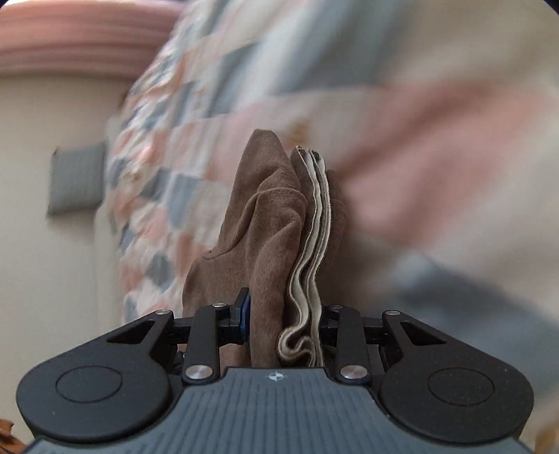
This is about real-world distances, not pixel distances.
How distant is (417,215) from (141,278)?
84.5 centimetres

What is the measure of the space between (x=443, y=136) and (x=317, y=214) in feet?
0.320

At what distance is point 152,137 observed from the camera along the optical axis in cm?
77.7

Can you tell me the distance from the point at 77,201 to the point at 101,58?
3.589 ft

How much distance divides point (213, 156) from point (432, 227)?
14.57 inches

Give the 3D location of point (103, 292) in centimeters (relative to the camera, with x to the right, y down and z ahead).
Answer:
(-87.7, 28.1, 108.5)

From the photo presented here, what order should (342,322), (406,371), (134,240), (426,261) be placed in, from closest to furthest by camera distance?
(406,371)
(342,322)
(426,261)
(134,240)

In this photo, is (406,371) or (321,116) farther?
(321,116)

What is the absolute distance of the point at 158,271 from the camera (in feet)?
2.341

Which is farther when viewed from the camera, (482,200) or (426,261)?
(426,261)

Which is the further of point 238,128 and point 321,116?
point 238,128

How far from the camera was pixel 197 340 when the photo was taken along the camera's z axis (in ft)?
0.234

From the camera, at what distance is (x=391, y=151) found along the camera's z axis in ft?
0.537

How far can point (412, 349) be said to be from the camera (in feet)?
0.206

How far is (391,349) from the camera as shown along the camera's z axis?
7.4 cm

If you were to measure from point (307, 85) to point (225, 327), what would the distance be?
22.1 cm

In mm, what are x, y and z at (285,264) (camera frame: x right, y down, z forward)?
(3, 13, 121)

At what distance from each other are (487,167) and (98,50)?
2.119 m

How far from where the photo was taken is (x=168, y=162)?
2.179ft

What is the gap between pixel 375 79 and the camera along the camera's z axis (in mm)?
166

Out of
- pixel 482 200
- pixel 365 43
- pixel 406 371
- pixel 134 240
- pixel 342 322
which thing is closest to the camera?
pixel 406 371

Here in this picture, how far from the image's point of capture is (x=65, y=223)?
3.563 ft

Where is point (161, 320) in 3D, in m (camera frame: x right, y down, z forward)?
(-0.041, 0.029, 0.082)
